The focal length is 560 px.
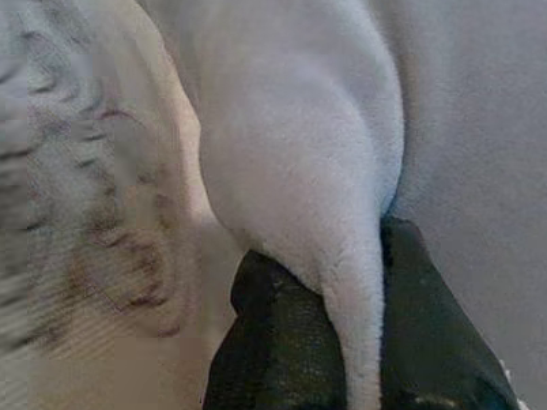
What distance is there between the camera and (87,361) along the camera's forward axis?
5.47 inches

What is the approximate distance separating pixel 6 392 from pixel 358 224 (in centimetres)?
9.0

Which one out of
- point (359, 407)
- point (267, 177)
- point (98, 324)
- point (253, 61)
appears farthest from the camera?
point (98, 324)

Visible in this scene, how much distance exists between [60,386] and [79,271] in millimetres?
29

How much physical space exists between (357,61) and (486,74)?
0.079 feet

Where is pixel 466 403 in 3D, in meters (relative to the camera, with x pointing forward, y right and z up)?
(0.057, 0.020, -0.021)

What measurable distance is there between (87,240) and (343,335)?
103 mm

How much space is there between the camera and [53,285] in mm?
136

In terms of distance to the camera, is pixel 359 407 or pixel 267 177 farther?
pixel 267 177

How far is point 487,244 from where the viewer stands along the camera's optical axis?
95mm

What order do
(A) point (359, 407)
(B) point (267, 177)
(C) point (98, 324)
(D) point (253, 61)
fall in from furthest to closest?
(C) point (98, 324) > (D) point (253, 61) > (B) point (267, 177) > (A) point (359, 407)

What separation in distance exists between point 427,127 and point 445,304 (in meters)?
0.040

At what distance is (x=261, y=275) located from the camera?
7.5cm

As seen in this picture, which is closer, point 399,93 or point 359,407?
point 359,407

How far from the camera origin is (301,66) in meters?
0.097

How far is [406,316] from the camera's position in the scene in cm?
6.5

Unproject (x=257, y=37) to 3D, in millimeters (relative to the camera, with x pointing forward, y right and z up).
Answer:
(107, -3, 32)

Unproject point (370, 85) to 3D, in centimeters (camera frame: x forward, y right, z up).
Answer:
(9.4, 1.7, 2.0)

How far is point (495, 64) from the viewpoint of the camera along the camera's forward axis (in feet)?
0.322

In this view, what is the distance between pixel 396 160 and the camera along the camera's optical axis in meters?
0.092

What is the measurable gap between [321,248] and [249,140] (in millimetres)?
26

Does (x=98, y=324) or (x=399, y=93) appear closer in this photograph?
(x=399, y=93)

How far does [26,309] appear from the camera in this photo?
12.7cm
